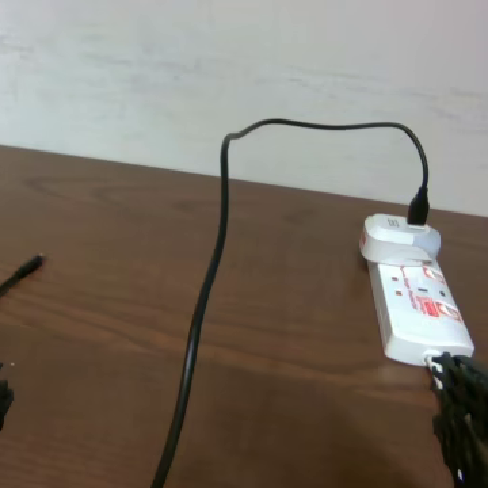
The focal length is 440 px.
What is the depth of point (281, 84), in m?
0.55
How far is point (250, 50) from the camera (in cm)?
53.7
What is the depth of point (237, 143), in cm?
59.6
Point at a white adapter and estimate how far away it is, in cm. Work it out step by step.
Position in the image: (400, 244)
Opposite edges: (362, 236), (440, 247)
Apparent size = √((440 - 362)² + (247 - 236)²) = 79 px
True size ≈ 7.0 cm
Distance from the camera = focal length × true size / apparent size = 440 × 7.0 / 79 = 39.0 cm
